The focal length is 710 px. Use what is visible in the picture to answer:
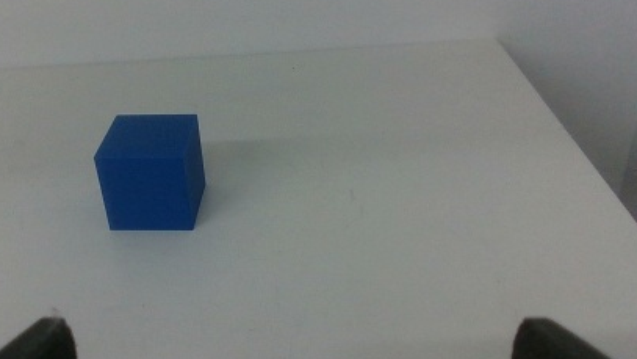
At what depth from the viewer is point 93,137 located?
501 millimetres

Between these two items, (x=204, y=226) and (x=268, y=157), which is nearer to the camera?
(x=204, y=226)

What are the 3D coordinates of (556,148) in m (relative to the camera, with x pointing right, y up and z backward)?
(0.154, 0.020, -0.484)

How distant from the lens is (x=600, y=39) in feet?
2.151

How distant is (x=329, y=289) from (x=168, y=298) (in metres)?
0.083

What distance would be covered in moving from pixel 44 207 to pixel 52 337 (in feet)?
1.142

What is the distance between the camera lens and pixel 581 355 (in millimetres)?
105

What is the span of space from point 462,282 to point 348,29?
1.036ft

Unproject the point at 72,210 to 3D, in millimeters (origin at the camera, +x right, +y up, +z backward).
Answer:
(-151, -19, -422)

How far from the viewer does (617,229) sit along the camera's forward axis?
408 millimetres

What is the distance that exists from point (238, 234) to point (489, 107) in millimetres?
230

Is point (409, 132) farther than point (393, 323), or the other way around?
point (409, 132)

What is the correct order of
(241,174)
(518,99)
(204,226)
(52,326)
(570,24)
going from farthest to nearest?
(570,24) → (518,99) → (241,174) → (204,226) → (52,326)

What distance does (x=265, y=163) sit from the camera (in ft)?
1.536

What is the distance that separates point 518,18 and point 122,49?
344mm

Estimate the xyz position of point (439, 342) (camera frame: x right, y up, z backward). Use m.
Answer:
(0.055, -0.075, -0.335)

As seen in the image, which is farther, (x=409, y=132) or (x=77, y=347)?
(x=409, y=132)

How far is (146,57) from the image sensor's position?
0.615 metres

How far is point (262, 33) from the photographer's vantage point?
61.6 cm

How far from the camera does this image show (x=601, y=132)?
2.330 feet

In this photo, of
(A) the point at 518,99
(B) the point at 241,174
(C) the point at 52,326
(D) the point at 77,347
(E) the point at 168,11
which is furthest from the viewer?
(E) the point at 168,11

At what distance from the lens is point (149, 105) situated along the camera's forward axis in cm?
54.2

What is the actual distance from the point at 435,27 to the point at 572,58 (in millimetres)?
130
